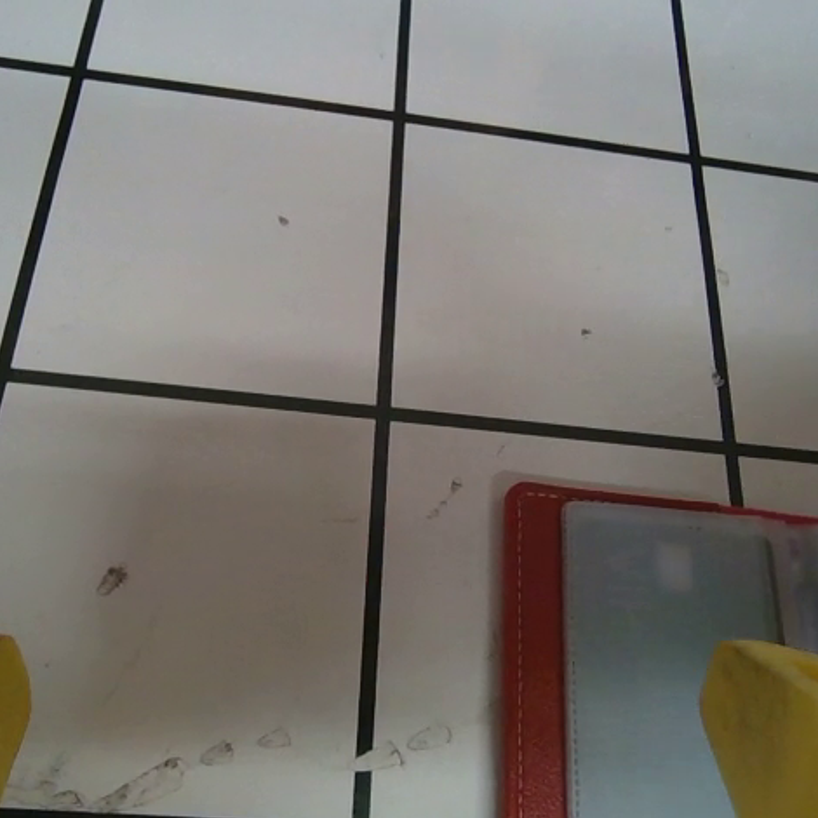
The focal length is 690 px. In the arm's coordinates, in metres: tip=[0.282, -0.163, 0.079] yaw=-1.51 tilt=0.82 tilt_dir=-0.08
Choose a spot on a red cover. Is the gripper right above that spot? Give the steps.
Red cover: at (535, 731)
Spot straight below the gripper: (316, 670)
Offset right in the picture ≈ 0.051 m
Offset up in the picture ≈ -0.014 m
Picture right, in the arm's axes = (cos(yaw), sin(yaw)) = (cos(-1.51), sin(-1.51)) = (0.061, -0.998)
Picture up, in the arm's axes = (-sin(yaw), cos(yaw)) = (0.998, 0.061)
Move = offset right × picture right + offset up × picture up = 0.051 × (0.061, -0.998) + (-0.014) × (0.998, 0.061) = (-0.011, -0.052) m
Goal = tip + move = (0.282, -0.163) + (-0.011, -0.052) = (0.271, -0.215) m
Distance to move = √((-0.011)² + (-0.052)²) = 0.053 m
Lined up (within 0.02 m)? 0.053 ≥ 0.02, so no
